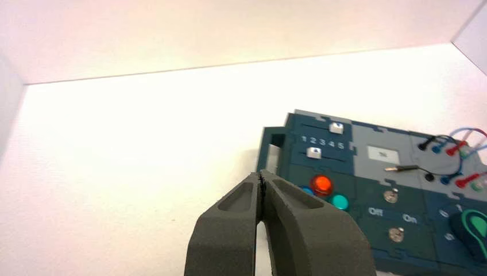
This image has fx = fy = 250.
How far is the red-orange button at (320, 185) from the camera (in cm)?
34.1
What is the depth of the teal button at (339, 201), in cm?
33.3
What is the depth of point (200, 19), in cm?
49.8
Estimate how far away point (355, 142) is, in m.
0.41
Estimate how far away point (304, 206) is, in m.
0.09
